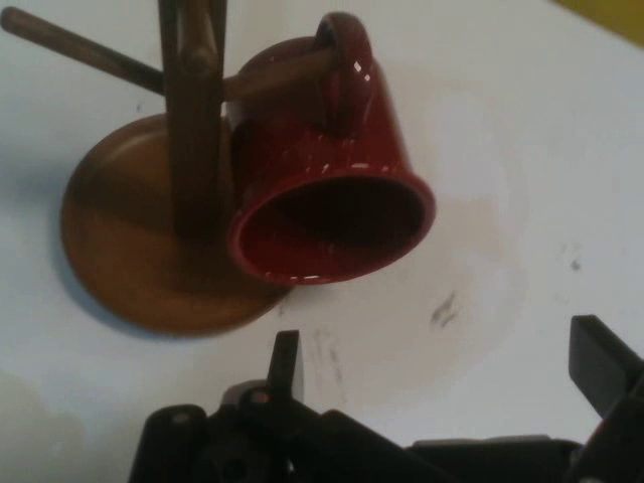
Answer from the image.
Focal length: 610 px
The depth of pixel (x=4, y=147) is 37.7 cm.
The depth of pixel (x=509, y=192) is 43.0 cm.
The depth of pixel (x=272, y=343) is 35.7 cm.
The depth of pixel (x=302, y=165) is 24.7 cm.
